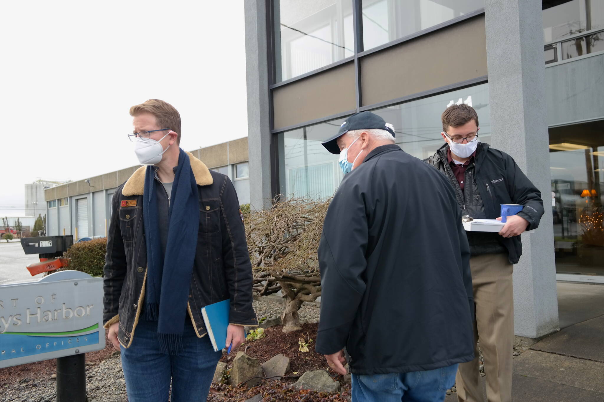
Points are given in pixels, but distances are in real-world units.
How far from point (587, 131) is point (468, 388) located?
26.9 ft

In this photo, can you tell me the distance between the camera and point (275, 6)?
932 centimetres

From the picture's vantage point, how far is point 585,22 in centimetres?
878

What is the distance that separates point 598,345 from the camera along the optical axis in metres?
4.80

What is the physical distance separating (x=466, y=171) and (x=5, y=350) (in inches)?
139

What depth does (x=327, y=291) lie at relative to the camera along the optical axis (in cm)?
177

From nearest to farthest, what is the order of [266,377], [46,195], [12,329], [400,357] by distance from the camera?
[400,357], [12,329], [266,377], [46,195]

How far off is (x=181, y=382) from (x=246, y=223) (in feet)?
10.8

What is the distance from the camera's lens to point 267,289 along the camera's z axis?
571cm

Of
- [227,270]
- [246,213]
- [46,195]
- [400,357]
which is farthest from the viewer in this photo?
[46,195]

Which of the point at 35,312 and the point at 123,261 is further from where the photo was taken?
the point at 35,312

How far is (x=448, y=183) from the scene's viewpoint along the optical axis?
210 cm

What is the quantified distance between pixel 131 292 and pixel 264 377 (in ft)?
8.21

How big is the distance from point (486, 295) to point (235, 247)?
171 cm

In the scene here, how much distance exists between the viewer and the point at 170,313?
2.12 metres

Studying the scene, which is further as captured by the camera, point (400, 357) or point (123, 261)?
point (123, 261)

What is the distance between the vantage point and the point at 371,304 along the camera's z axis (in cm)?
181

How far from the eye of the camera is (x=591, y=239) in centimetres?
1002

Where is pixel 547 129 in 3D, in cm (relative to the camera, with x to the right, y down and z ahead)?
(285, -84, 530)

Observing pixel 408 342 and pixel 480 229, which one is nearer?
pixel 408 342

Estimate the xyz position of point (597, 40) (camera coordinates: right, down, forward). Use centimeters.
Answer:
(553, -300, 852)

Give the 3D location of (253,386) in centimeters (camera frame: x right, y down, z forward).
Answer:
(-45, 172, 423)

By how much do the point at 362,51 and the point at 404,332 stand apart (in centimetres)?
666
